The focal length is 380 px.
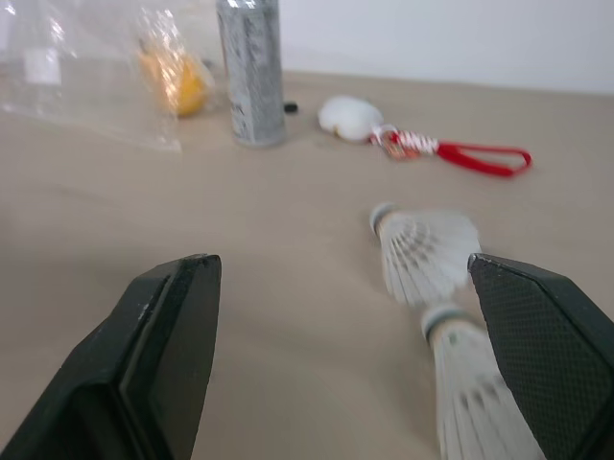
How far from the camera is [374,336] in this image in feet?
0.688

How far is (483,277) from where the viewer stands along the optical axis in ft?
0.318

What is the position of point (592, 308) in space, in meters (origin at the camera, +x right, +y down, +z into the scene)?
(0.052, 0.014, 0.067)

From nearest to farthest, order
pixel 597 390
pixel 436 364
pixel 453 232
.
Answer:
pixel 597 390 < pixel 436 364 < pixel 453 232

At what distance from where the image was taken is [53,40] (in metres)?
0.468

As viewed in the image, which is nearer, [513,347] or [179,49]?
[513,347]

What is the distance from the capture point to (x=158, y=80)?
1.414 feet

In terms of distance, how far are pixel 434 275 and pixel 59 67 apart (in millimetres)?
512

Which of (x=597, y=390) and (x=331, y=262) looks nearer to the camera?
(x=597, y=390)

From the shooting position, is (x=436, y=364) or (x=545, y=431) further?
(x=436, y=364)

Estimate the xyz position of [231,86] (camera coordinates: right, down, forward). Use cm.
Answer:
(-7.6, -14.2, 37.0)

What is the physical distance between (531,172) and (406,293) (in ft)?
0.679

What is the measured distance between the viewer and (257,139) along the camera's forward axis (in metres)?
0.402

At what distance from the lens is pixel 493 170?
34.0cm

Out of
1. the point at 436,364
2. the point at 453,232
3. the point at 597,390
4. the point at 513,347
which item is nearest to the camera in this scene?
the point at 597,390

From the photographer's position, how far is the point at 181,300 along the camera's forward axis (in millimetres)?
69

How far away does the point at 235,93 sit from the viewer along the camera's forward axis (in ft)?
1.218

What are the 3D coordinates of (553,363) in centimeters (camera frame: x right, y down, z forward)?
(4.5, 2.5, 6.8)

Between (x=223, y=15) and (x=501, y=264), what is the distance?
342 millimetres

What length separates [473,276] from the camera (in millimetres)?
103

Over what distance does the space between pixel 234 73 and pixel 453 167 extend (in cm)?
22.9

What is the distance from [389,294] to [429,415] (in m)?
0.077

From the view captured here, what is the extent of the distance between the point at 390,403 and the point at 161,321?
0.481ft
